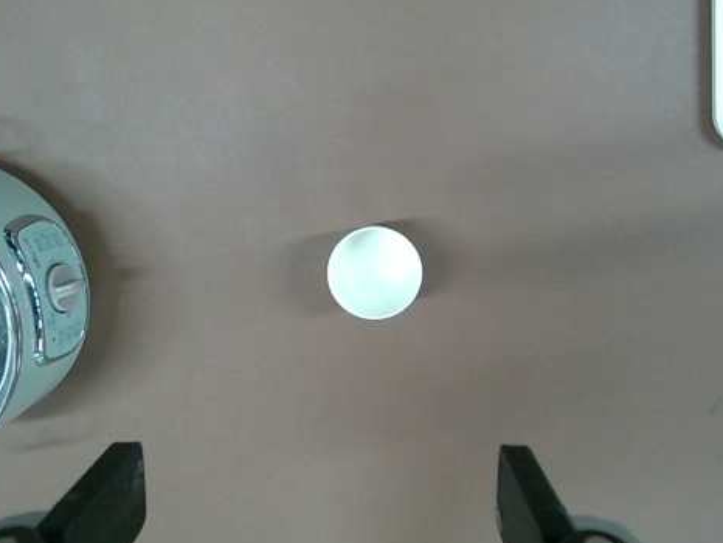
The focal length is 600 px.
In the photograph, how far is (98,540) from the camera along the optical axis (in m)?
0.128

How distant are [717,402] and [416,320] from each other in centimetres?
31.4

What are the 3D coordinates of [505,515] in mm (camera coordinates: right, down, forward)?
(34, 58, 143)

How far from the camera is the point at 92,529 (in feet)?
0.410

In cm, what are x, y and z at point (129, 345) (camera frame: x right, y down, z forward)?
(-22.7, 7.2, 59.0)

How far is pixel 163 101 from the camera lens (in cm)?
54.1

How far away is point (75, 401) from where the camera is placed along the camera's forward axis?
1.978 feet

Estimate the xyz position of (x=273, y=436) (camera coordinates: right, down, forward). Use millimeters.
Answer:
(-88, 166, 611)

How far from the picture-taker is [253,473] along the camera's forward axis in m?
0.619

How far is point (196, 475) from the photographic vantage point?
62.0cm

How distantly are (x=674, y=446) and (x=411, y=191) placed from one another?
372 mm

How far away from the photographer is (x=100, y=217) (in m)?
0.564

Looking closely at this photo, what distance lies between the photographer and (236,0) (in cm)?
52.2

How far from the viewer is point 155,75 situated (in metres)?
0.536

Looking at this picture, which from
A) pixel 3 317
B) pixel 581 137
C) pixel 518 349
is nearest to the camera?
pixel 3 317

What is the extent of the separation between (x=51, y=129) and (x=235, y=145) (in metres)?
0.170

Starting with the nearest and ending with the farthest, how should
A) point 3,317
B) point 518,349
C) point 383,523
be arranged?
point 3,317, point 518,349, point 383,523

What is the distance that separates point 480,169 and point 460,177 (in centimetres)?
2.0

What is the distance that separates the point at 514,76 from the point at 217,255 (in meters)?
0.320

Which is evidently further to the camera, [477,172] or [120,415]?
[120,415]

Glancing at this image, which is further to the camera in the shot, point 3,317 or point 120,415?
point 120,415

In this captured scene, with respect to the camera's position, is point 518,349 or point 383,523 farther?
point 383,523

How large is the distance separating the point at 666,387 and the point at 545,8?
1.254 feet
